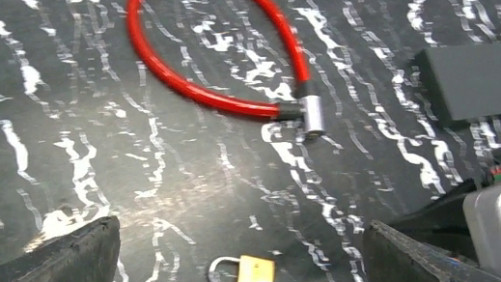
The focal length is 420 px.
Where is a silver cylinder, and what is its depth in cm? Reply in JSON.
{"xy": [311, 100], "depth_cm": 43.8}
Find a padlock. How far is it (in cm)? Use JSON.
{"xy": [257, 268], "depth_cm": 37.7}
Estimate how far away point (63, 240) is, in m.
0.118
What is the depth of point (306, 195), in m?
0.428
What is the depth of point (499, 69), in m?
0.548
